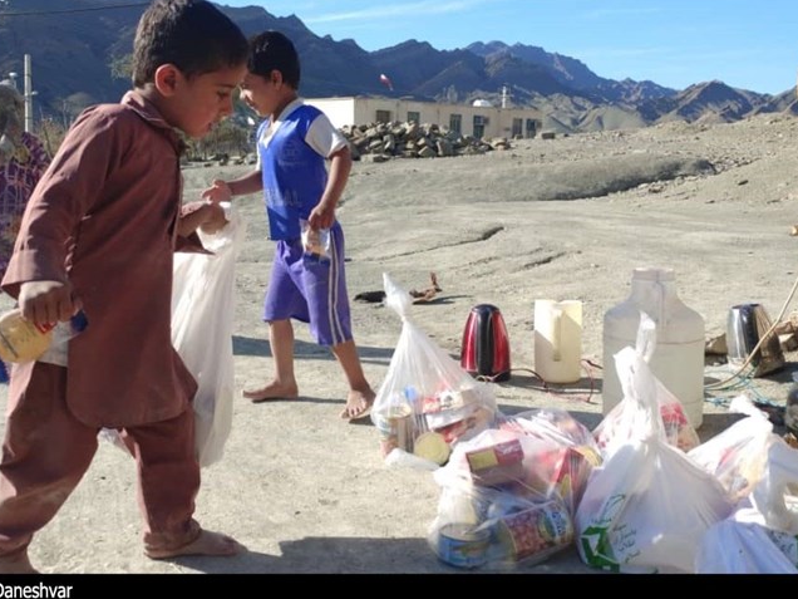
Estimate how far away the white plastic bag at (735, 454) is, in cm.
271.7
